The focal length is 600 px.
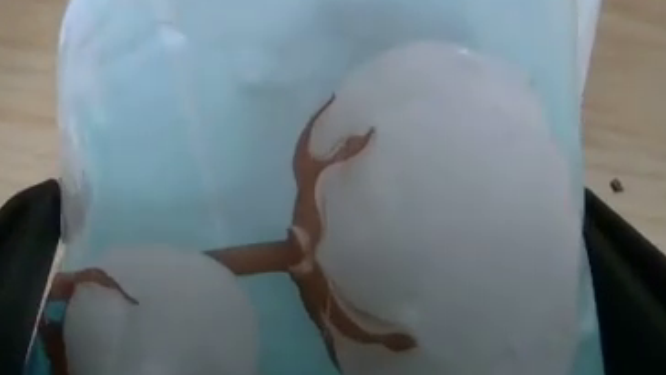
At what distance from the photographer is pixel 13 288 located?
8.8 cm

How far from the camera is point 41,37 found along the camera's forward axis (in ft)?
0.496

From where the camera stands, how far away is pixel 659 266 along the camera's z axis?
3.95 inches

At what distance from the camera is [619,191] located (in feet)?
0.514

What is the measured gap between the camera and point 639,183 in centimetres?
15.8

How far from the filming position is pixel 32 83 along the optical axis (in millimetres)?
148

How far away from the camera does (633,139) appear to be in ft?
0.525
